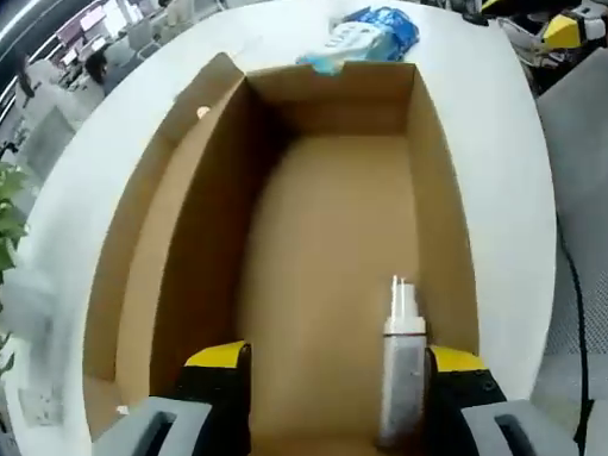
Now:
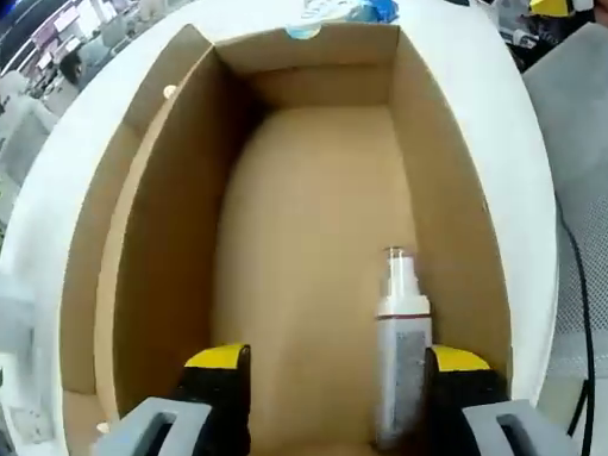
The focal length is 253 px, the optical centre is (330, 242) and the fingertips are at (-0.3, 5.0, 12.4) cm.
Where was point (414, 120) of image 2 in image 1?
[423, 156]
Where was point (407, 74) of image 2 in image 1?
[419, 113]
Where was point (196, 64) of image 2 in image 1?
[230, 93]
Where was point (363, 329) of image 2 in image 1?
[370, 340]
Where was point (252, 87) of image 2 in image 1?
[280, 114]
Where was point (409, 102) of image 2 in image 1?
[420, 139]
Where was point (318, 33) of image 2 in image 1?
[340, 72]
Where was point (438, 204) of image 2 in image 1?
[439, 235]
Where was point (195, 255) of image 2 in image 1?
[225, 264]
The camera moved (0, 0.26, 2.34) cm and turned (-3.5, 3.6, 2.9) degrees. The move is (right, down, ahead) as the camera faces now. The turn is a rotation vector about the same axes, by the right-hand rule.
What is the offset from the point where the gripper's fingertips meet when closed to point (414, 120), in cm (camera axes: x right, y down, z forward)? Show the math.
Same point in image 1: (423, 156)
Lens distortion: too large to triangulate
Depth ≈ 15.3 cm
Right of the camera ≈ 5.8 cm
Down from the camera ≈ -8.4 cm
Offset = (right, down, depth) − fingertips = (5.8, -8.4, 15.3) − (-0.3, 5.0, 12.4) = (6.1, -13.4, 2.9) cm
Between the fingers? no
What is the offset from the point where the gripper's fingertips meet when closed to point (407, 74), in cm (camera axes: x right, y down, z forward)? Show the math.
Same point in image 1: (419, 113)
Lens distortion: too large to triangulate
Depth ≈ 14.9 cm
Right of the camera ≈ 5.6 cm
Down from the camera ≈ -12.3 cm
Offset = (right, down, depth) − fingertips = (5.6, -12.3, 14.9) − (-0.3, 5.0, 12.4) = (5.9, -17.3, 2.5) cm
Between the fingers? no
